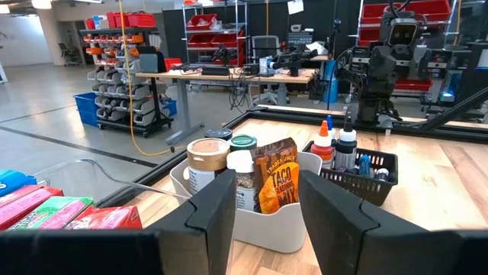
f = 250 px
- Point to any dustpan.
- I don't see the dustpan anywhere in the frame.
